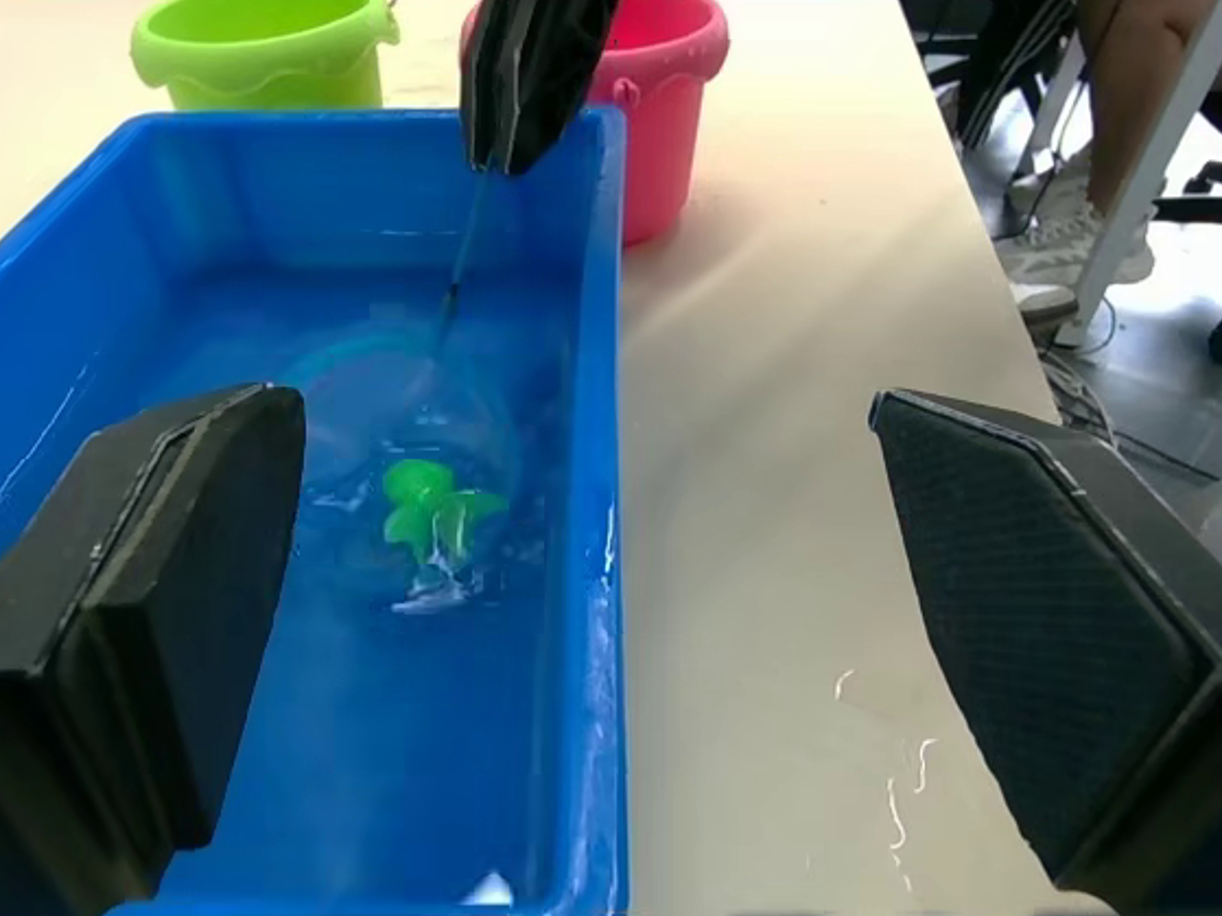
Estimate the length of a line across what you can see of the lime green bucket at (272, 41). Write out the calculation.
True span ≈ 11.0 cm
Opposite edges: (132, 41), (396, 41)
Span in the image = 396 - 132 = 264 px
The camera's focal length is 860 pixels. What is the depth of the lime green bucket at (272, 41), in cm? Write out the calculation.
Distance from the camera = focal length · true span / span in the image = 860 · 11.0 / 264 = 35.8 cm
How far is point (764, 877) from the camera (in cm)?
17.8
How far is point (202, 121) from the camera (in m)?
0.321
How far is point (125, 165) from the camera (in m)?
0.308
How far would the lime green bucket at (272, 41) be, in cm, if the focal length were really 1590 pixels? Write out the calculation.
Distance from the camera = focal length · true span / span in the image = 1590 · 11.0 / 264 = 66.2 cm
